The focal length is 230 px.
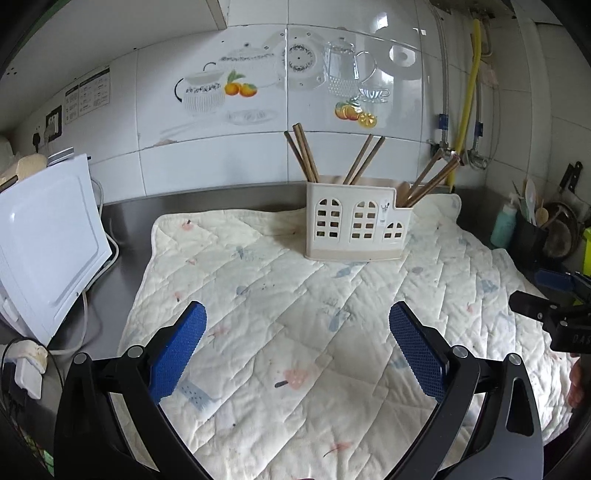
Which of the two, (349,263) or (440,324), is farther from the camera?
(349,263)

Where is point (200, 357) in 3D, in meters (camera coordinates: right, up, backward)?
(-0.114, -0.139, -0.223)

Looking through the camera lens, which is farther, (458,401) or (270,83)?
(270,83)

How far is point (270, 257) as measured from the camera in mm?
418

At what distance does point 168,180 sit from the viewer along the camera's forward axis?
42.6 centimetres

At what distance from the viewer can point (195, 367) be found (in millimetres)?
209

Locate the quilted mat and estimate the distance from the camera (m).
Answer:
[295, 302], 0.314 m

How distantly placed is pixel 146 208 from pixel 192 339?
0.46 metres

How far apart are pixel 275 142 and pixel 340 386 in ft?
1.41

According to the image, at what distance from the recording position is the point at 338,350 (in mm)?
240

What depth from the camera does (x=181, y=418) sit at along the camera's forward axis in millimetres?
150

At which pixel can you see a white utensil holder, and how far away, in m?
[354, 227], 0.379 m

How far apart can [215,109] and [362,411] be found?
0.53m

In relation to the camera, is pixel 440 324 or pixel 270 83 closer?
pixel 440 324

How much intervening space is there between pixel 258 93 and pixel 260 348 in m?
0.44

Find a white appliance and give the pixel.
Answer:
[44, 236]

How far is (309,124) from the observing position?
0.42 metres

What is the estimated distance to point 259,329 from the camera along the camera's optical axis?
0.27 meters

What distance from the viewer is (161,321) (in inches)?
10.39

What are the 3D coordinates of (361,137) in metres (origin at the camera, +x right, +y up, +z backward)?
(0.140, 0.223, -0.450)
